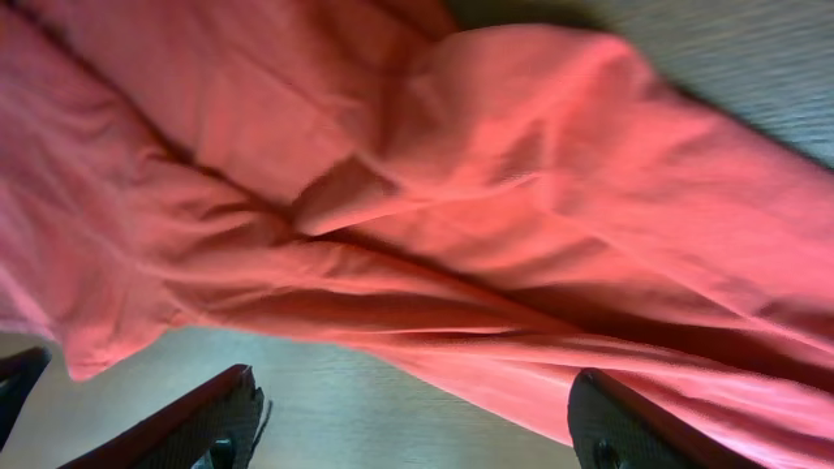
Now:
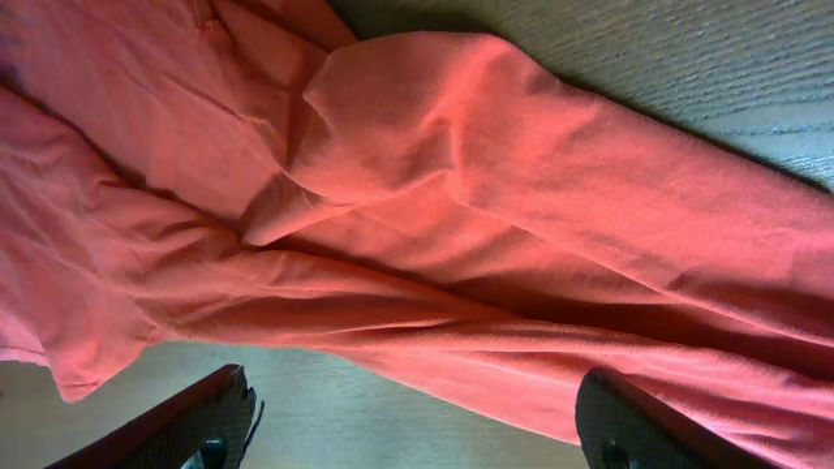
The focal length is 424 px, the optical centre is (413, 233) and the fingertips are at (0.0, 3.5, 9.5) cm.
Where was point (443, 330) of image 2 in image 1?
[506, 339]
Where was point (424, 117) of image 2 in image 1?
[530, 116]
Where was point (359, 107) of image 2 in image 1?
[470, 98]
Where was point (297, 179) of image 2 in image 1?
[386, 169]
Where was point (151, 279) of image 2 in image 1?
[189, 261]
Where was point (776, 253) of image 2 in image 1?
out of view
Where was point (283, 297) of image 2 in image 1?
[331, 291]
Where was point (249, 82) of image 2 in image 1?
[343, 62]
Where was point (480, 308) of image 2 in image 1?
[543, 318]
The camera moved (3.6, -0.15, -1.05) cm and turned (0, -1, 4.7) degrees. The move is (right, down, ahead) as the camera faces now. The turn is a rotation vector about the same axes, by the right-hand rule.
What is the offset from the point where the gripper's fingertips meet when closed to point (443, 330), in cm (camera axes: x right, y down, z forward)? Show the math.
In image 1: (506, 339)
Lens distortion: small
Without the rotation = (506, 339) rotated by (0, 1, -4.7) degrees = (522, 331)
Shift in x = 522 − 443 = 79 px
Pixels from centre = 522 − 413 = 109 px
Depth = (focal length × move right − pixels from centre × move ahead) ÷ shift = (424 × 3.6 − 109 × (-1.05)) ÷ 79 = (1526.4 − (-114.45)) ÷ 79 = 1640.85 ÷ 79 = 20.8 cm
Right of the camera = (x − centre x) × depth ÷ focal length = (443 − 413) × 20.8 ÷ 424 = 1.5 cm
Down from the camera = (y − centre y) × depth ÷ focal length = (330 − 233) × 20.8 ÷ 424 = 4.8 cm
Offset = (right, down, depth) − fingertips = (1.5, 4.8, 20.8) − (0.0, 3.5, 9.5) = (1.5, 1.3, 11.3) cm
Would the fingertips close on that exact spot? no
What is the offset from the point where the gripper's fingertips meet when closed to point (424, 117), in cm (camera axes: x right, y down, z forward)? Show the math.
In image 1: (530, 116)
Lens distortion: small
Without the rotation = (530, 116) rotated by (0, 1, -4.7) degrees = (528, 106)
Shift in x = 528 − 424 = 104 px
Pixels from centre = 528 − 413 = 115 px
Depth = (focal length × move right − pixels from centre × move ahead) ÷ shift = (424 × 3.6 − 115 × (-1.05)) ÷ 104 = (1526.4 − (-120.75)) ÷ 104 = 1647.15 ÷ 104 = 15.8 cm
Right of the camera = (x − centre x) × depth ÷ focal length = (424 − 413) × 15.8 ÷ 424 = 0.4 cm
Down from the camera = (y − centre y) × depth ÷ focal length = (117 − 233) × 15.8 ÷ 424 = -4.3 cm
Offset = (right, down, depth) − fingertips = (0.4, -4.3, 15.8) − (0.0, 3.5, 9.5) = (0.4, -7.8, 6.3) cm
Would the fingertips close on that exact spot? no
